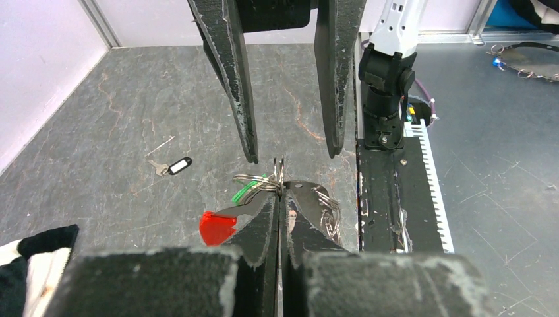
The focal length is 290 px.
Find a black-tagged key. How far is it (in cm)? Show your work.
Position in the image: (177, 166)
Endpoints: (168, 172), (191, 159)
Size in pixels = √((191 - 168)² + (172 - 159)²) = 26 px
Actual size ≈ 4.8 cm
Depth = focal length × actual size / size in pixels = 290 × 4.8 / 26 = 53.5 cm
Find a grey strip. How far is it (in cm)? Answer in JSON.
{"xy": [93, 12], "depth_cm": 79.2}
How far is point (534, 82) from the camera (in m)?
0.59
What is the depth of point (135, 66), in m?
0.77
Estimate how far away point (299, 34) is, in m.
0.76
